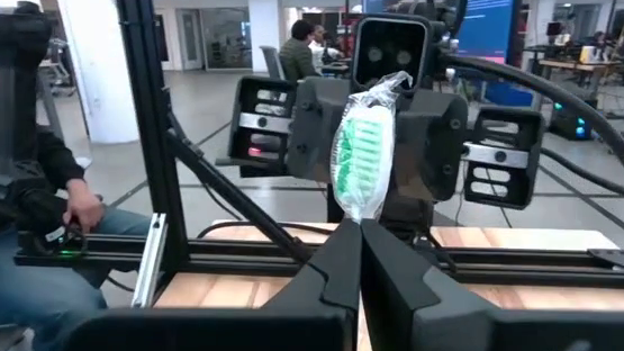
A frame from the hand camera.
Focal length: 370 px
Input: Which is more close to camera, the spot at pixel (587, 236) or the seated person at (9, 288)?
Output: The spot at pixel (587, 236) is closer.
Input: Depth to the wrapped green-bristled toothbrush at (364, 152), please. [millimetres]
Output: Estimated at 117 millimetres.
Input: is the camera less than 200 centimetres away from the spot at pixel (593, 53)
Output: No.
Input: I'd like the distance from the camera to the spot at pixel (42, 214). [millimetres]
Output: Roughly 602 millimetres from the viewpoint.
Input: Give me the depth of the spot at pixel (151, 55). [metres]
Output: Estimated at 0.485 metres.
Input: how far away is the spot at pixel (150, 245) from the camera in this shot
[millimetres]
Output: Roughly 542 millimetres.
